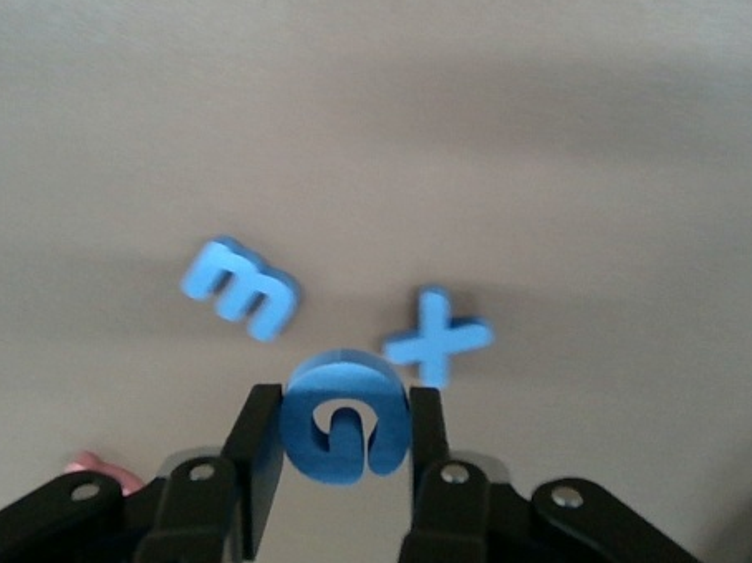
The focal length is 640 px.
Q: Is the round blue letter more than 0.01 meters in width? (Y/N)
A: Y
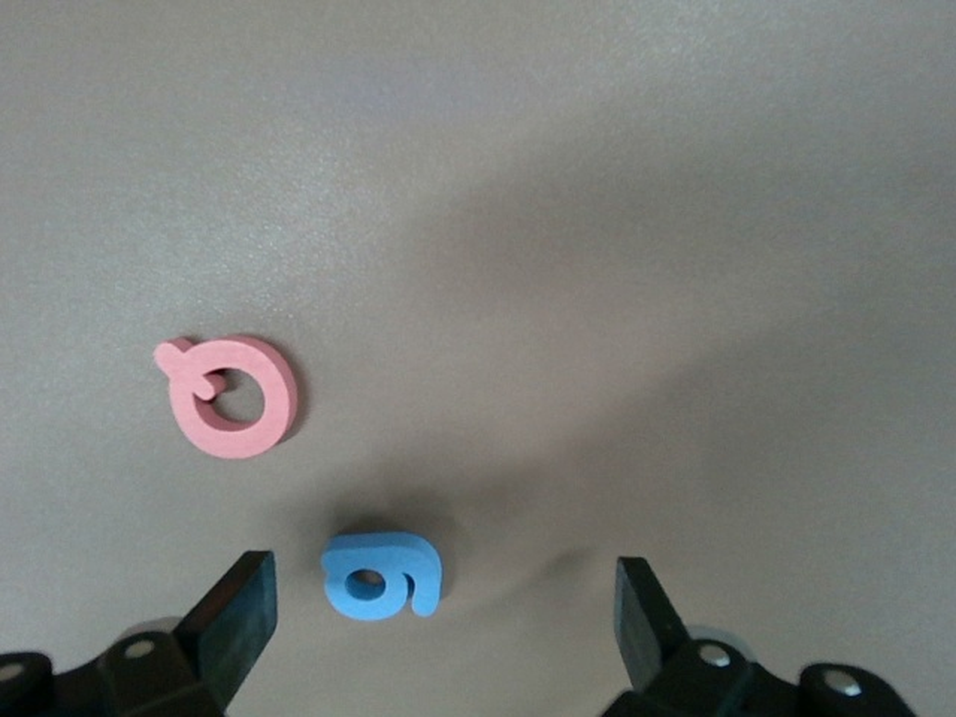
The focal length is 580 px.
Q: Is the blue letter more than 0.02 meters in width? (Y/N)
A: Y
